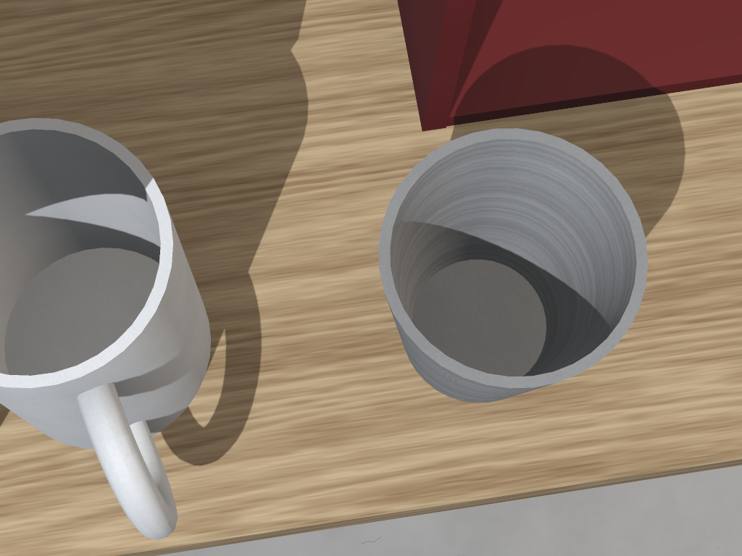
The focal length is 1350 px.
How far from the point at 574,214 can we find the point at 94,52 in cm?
17.8

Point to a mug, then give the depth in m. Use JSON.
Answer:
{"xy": [89, 299], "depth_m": 0.430}

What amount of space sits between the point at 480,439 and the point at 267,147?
0.12 meters

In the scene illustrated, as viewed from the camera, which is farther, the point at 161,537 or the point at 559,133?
the point at 559,133

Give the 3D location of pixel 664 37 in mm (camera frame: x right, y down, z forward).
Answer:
(99, -81, 455)

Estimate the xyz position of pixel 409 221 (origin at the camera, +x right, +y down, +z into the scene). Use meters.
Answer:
(0.010, -0.016, 0.372)

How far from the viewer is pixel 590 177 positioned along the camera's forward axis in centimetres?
36.3

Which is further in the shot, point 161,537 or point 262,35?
point 262,35

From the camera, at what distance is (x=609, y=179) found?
0.36 m

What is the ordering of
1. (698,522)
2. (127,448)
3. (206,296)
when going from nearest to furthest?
(127,448)
(206,296)
(698,522)

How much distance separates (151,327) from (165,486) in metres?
0.08

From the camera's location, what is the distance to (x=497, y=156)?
36.9cm

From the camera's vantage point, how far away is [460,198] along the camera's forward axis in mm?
390

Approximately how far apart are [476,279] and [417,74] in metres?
0.07

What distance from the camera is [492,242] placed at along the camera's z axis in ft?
1.39

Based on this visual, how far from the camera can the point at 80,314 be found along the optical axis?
0.43 metres

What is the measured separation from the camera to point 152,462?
1.286 feet

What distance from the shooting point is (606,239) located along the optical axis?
1.222 ft
